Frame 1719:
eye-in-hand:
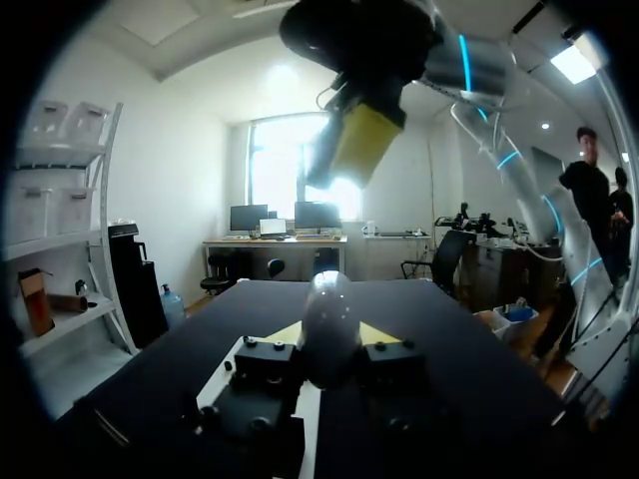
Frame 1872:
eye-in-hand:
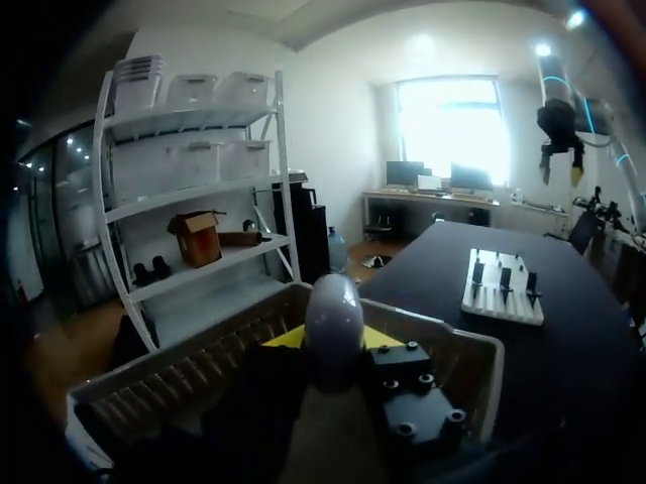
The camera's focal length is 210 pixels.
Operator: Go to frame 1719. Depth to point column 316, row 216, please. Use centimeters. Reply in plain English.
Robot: Close to 254 cm.
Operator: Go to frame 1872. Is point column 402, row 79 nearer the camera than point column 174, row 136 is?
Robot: no
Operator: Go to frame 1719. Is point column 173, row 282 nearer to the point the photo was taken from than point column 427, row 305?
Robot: no
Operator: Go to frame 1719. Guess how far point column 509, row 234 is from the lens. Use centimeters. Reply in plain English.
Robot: Roughly 201 cm.
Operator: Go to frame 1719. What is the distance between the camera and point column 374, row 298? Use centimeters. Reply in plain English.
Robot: Close to 55 cm.
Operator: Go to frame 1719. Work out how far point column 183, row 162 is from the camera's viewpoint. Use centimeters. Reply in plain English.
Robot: Approximately 184 cm.
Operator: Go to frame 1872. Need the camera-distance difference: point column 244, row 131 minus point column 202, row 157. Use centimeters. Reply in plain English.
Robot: Roughly 52 cm farther from the camera.
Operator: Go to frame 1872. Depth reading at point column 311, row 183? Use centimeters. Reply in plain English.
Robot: The camera is 214 cm from point column 311, row 183.
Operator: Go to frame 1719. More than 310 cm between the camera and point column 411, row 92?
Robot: no
